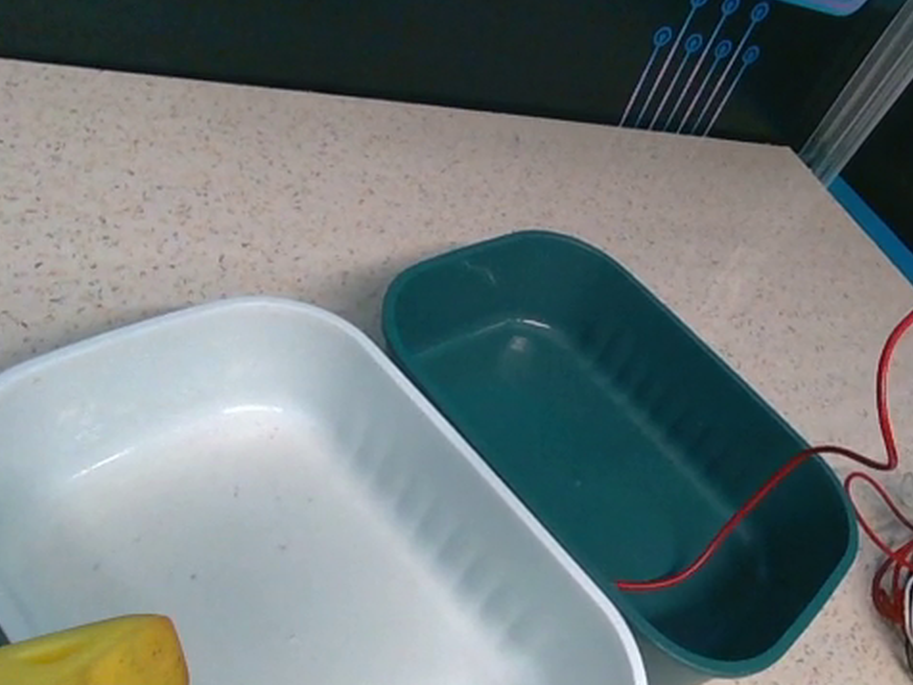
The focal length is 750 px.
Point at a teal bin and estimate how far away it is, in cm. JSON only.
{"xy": [503, 292], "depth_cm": 43.9}
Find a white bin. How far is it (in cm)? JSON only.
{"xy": [45, 426], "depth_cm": 27.7}
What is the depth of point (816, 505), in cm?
38.7
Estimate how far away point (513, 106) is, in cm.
64.2
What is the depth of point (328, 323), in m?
0.328
